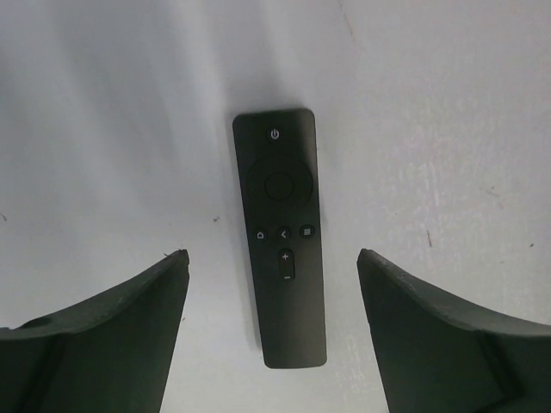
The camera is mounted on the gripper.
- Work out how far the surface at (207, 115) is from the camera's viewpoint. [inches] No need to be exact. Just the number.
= 6
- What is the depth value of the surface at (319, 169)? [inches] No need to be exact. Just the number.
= 7
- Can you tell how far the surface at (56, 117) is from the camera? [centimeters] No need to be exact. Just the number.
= 16
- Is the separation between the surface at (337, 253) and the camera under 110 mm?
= No
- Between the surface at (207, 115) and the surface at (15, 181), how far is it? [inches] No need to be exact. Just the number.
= 4
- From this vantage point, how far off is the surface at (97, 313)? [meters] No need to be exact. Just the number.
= 0.09
